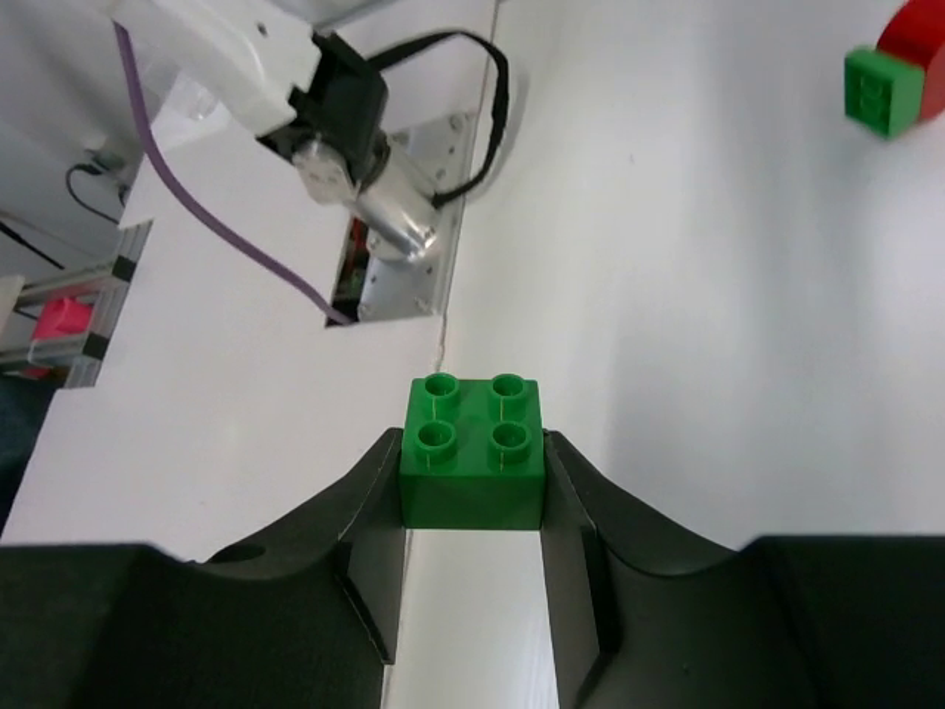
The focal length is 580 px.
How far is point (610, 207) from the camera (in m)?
0.420
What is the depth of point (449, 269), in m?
0.476
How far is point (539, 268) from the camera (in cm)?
43.3
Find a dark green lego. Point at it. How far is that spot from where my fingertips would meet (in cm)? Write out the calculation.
Where the fingertips would meet: pixel (472, 446), depth ≈ 14.9 cm
Dark green lego: pixel (474, 443), depth ≈ 12.7 cm
Forward = object depth - fingertip depth = 12.7 - 14.9 = -2.2 cm
Right of the fingertips ≈ 0.1 cm
Down from the fingertips ≈ -0.4 cm
Distance = √(forward² + right² + down²) = √((-2.2)² + 0.1² + (-0.4)²) = 2.2 cm
